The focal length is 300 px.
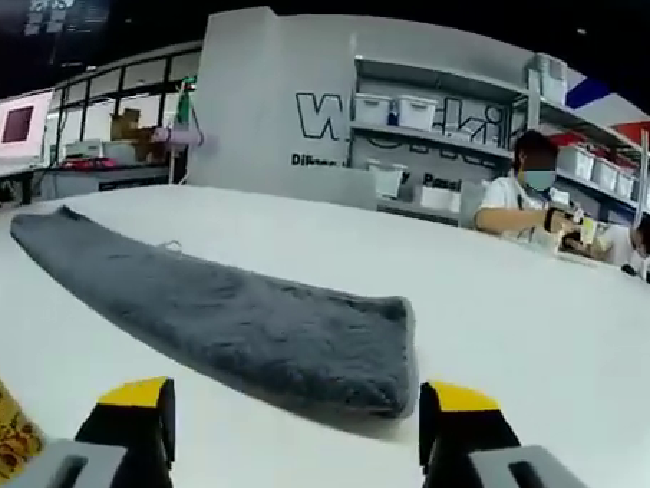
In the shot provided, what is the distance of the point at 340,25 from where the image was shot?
2.43 m

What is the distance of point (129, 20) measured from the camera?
7.504ft

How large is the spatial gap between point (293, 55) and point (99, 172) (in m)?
2.12

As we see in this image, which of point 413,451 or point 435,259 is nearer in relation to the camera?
point 413,451

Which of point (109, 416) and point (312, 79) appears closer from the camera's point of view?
point (109, 416)

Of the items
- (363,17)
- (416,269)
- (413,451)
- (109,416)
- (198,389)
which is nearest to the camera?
(109,416)

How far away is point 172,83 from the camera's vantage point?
3.30 meters

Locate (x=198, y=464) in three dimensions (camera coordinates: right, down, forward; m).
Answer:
(-0.066, 0.123, 0.122)

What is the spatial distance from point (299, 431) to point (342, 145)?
9.106ft

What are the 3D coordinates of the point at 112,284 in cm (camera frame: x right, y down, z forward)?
(-21.8, 4.4, 25.4)

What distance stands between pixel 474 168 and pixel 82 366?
2.99m

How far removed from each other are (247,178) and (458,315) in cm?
278.8

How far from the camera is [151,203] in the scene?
0.81 metres

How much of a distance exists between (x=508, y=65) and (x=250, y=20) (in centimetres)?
271.3

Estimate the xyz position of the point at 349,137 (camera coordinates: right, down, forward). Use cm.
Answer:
(23.1, -96.1, 259.3)

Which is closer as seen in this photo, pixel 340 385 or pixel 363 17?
pixel 340 385

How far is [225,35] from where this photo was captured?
247.1 cm

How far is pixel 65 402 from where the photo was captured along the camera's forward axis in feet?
0.40

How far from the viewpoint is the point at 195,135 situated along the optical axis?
2.43 metres

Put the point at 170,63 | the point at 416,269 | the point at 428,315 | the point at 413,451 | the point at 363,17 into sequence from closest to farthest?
the point at 413,451 → the point at 428,315 → the point at 416,269 → the point at 363,17 → the point at 170,63

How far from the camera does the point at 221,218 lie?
0.71m

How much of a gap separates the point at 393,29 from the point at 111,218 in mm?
2993

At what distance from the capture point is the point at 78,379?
14.7cm
